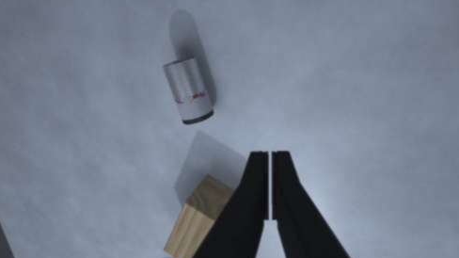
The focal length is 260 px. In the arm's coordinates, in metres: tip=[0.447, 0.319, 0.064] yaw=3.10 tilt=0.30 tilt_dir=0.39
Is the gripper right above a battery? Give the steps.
Battery: pixel (188, 89)
Going straight down, the gripper lands at: (310, 82)
Offset right in the image ≈ -0.111 m
Offset up in the image ≈ -0.008 m
Image right, in the arm's axes = (cos(yaw), sin(yaw)) = (cos(3.10), sin(3.10)) = (-0.999, 0.042)
Image up, in the arm's axes = (-sin(yaw), cos(yaw)) = (-0.042, -0.999)
Move = offset right × image right + offset up × image up = -0.111 × (-0.999, 0.042) + (-0.008) × (-0.042, -0.999) = (0.111, 0.003) m
Goal = tip + move = (0.447, 0.319) + (0.111, 0.003) = (0.558, 0.322) m
Distance to move = √(0.111² + 0.003²) = 0.111 m
Lined up (within 0.02 m)? 0.111 ≥ 0.02, so no
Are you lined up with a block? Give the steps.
Block: pixel (197, 217)
Going straight down, the gripper lands at: (310, 82)
Offset right in the image ≈ -0.105 m
Offset up in the image ≈ -0.143 m
Image right, in the arm's axes = (cos(yaw), sin(yaw)) = (cos(3.10), sin(3.10)) = (-0.999, 0.042)
Image up, in the arm's axes = (-sin(yaw), cos(yaw)) = (-0.042, -0.999)
Move = offset right × image right + offset up × image up = -0.105 × (-0.999, 0.042) + (-0.143) × (-0.042, -0.999) = (0.111, 0.138) m
Goal = tip + move = (0.447, 0.319) + (0.111, 0.138) = (0.558, 0.457) m
Distance to move = √(0.111² + 0.138²) = 0.177 m
Lined up (within 0.02 m)? 0.177 ≥ 0.02, so no
